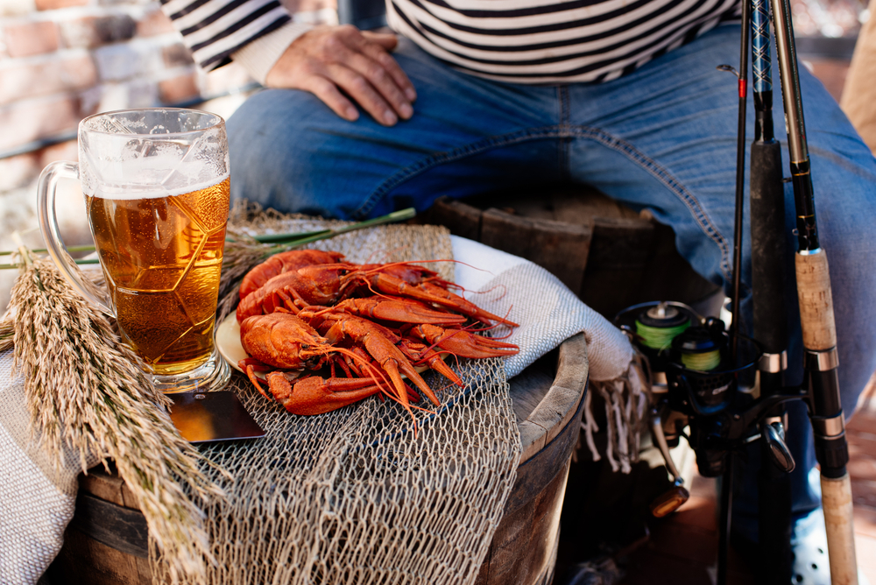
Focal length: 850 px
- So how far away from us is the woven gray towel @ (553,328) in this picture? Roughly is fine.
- I'd say 0.56 meters.
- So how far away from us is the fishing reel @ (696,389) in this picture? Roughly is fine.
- I'd say 0.62 meters.
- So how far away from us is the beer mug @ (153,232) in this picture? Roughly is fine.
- I'd say 0.48 meters.
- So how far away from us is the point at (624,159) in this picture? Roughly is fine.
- I'd say 0.78 meters.
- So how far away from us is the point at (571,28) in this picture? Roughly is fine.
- I'd say 0.73 meters.
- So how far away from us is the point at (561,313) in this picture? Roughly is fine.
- I'd say 0.57 meters.
